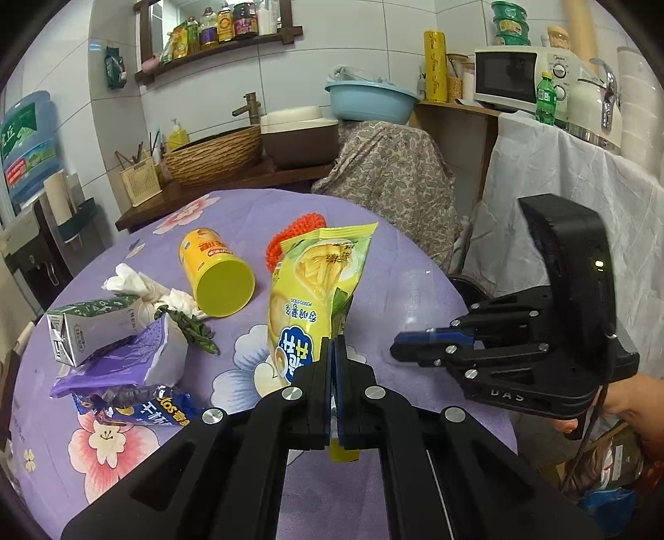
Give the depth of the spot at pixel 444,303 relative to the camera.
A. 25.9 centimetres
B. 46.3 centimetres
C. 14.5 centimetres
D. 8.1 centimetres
A
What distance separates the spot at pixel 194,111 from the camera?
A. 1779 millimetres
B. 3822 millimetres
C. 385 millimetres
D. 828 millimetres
D
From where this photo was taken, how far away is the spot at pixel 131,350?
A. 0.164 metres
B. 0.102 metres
A
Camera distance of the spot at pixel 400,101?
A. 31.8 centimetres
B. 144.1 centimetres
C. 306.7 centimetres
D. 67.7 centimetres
D
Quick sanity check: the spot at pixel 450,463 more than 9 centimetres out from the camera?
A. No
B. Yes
A
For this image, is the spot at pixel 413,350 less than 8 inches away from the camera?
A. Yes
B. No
A
